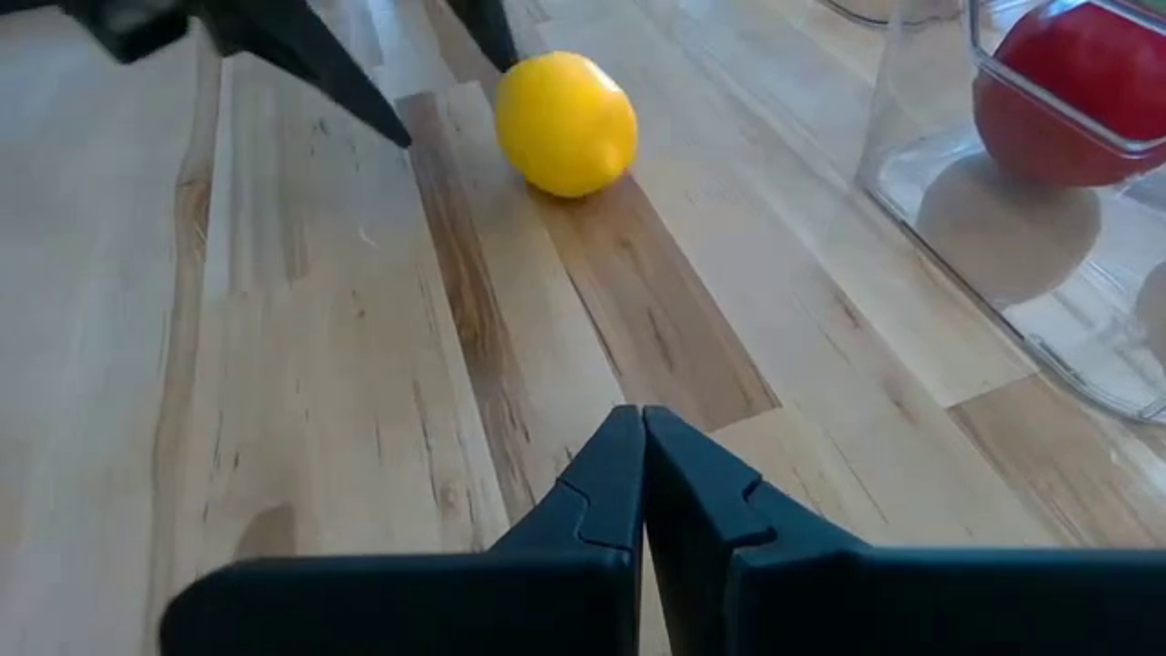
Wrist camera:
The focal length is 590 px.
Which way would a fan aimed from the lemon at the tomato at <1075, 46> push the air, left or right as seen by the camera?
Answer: Right.
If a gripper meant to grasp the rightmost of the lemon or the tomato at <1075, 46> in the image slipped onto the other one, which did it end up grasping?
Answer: The lemon.
